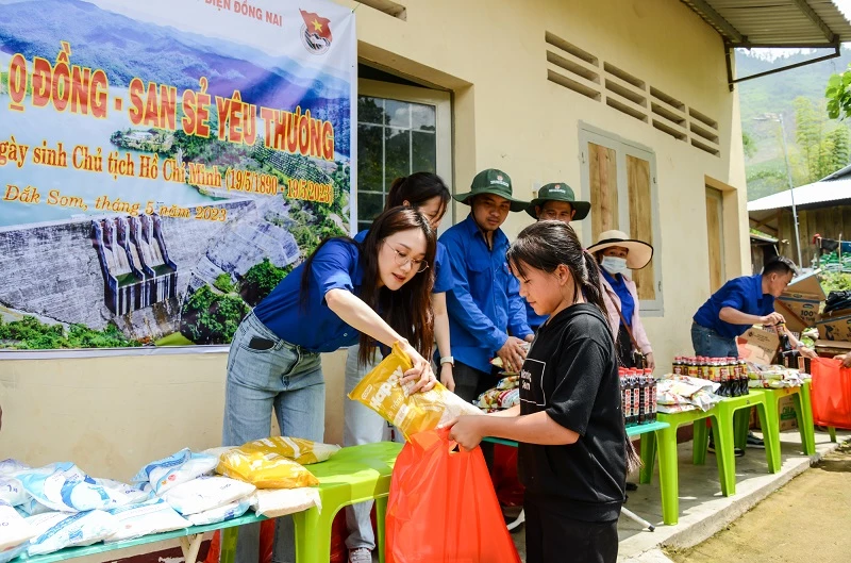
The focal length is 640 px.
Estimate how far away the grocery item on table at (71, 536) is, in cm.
146.1
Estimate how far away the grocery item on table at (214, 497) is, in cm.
168.4
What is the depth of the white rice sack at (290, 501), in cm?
176.1
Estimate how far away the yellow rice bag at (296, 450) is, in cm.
212.9
